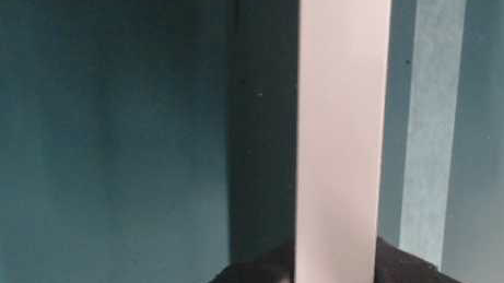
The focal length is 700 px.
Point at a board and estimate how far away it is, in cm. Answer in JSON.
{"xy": [342, 137], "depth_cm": 12.3}
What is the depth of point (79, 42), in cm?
17.3
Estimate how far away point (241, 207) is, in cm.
18.9
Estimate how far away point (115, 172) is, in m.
0.185
